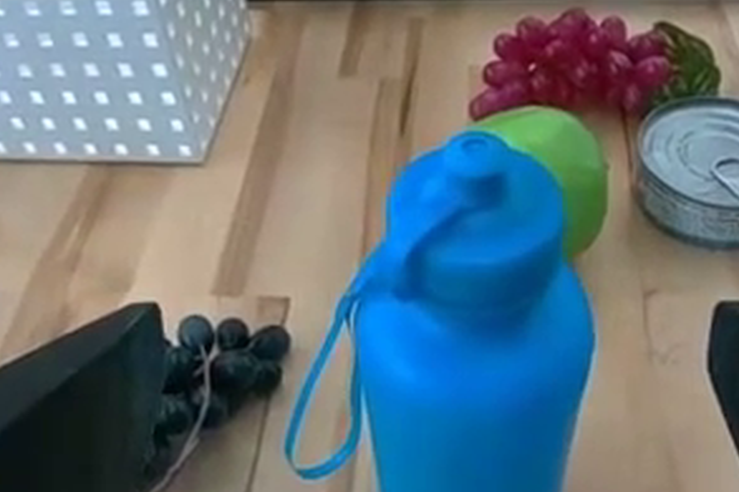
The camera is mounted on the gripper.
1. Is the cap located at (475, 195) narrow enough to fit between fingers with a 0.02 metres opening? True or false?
False
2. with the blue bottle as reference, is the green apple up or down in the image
Up
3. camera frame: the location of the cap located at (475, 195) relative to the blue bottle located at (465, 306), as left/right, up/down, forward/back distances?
Right 0.002 metres, then up 0.029 metres, then back 0.005 metres
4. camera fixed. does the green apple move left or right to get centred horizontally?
Left
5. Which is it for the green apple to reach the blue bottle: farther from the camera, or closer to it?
Closer
